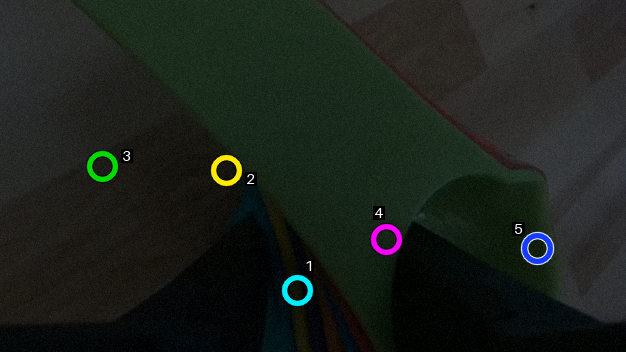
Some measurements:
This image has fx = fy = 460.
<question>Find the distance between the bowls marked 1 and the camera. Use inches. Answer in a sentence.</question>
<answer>The distance from the camera to the bowls marked 1 is 3.7 in.</answer>
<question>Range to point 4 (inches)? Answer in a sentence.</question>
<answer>From the viewpoint of this photo, point 4 is 3.3 in away.</answer>
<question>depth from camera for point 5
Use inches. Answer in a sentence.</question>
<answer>The distance from the camera to point 5 comes out to 4.0 in.</answer>
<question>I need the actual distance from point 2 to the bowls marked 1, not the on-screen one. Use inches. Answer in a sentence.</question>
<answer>Taking depth into account, point 2 and the bowls marked 1 are 1.8 in apart.</answer>
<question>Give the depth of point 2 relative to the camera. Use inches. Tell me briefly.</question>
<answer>The distance between the lens and point 2 is 4.9 in.</answer>
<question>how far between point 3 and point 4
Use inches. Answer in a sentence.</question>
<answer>Taking depth into account, point 3 and point 4 are 2.8 in apart.</answer>
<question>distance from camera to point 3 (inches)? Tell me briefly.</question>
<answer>The depth at point 3 is 4.3 in.</answer>
